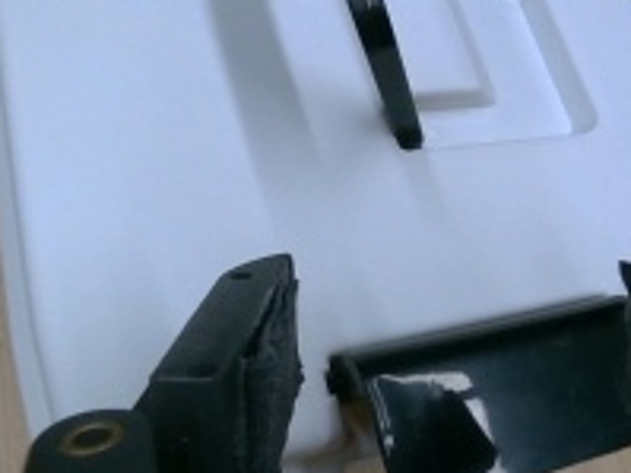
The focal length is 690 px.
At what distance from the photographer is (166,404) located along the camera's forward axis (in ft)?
0.23

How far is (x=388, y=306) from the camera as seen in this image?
0.543 ft

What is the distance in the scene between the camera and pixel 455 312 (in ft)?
0.55

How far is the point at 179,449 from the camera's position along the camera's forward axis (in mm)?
71

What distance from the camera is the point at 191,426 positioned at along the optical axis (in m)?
0.07

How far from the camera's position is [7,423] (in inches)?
10.30

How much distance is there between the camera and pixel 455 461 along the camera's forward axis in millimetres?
124

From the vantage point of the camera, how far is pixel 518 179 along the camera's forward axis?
7.44 inches

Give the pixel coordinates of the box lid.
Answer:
(207, 115)
